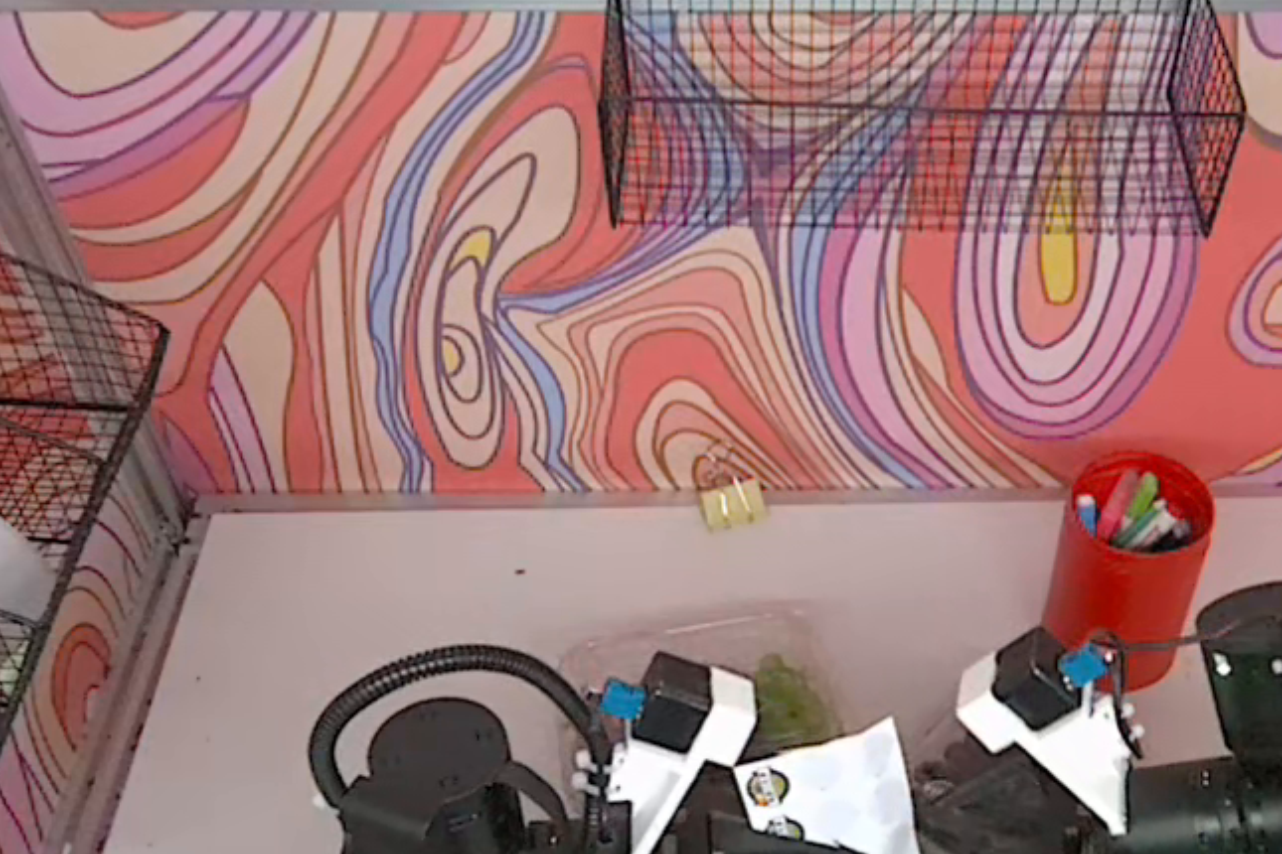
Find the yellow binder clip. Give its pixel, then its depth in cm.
(732, 503), 120.3 cm
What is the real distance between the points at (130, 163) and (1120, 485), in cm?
73.7
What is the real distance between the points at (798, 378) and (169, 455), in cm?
52.8
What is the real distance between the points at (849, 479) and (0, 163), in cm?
67.2
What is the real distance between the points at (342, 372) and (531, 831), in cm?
63.6
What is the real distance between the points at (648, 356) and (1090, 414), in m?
0.365
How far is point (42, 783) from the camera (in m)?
1.077
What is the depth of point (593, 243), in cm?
107.9
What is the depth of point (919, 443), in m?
1.237
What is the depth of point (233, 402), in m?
1.185
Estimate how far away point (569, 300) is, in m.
1.115
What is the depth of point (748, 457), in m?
1.246
